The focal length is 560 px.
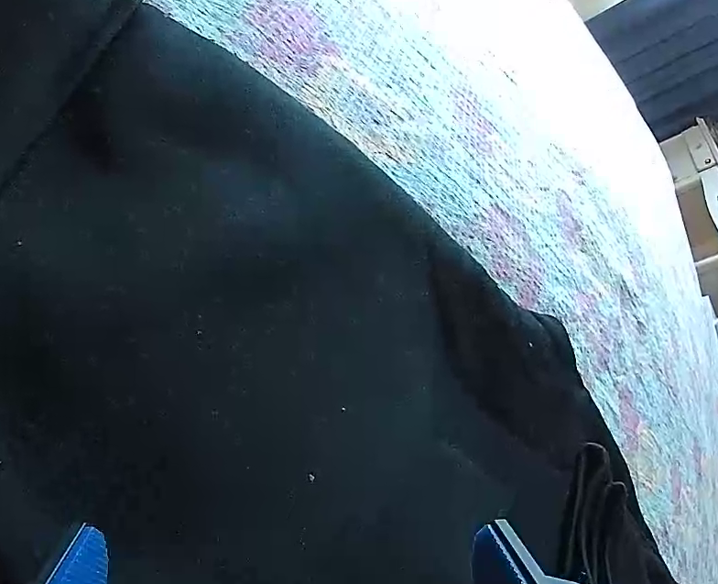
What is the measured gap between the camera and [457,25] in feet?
1.392

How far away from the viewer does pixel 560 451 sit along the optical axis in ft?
0.874

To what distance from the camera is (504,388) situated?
23.4 cm

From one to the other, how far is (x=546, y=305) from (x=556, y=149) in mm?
224

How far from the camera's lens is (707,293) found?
220.7 centimetres

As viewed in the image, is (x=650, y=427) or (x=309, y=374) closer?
(x=309, y=374)

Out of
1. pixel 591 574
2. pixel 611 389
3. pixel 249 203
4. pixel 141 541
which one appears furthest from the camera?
pixel 611 389

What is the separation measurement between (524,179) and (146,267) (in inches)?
12.31

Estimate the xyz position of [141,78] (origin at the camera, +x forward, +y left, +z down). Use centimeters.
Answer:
(13.5, 5.5, -5.8)

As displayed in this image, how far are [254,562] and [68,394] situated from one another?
0.198 ft

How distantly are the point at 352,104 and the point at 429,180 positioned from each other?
0.176ft

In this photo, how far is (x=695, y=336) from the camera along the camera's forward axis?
876 millimetres

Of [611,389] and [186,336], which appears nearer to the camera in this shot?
[186,336]

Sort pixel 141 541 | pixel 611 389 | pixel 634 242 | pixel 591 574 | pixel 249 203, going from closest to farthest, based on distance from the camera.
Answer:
pixel 141 541 < pixel 249 203 < pixel 591 574 < pixel 611 389 < pixel 634 242

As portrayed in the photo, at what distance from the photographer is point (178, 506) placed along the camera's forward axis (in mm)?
115

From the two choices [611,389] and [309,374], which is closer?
[309,374]

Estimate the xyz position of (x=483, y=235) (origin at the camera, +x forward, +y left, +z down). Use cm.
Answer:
(29.2, -6.5, -3.1)

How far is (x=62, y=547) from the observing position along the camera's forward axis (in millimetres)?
82

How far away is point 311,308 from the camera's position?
161 mm

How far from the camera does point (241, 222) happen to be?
0.148 metres

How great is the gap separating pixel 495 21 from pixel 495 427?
46.7cm

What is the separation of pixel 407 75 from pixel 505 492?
0.733 ft

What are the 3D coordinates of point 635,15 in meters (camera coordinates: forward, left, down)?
(2.524, -1.500, -1.523)
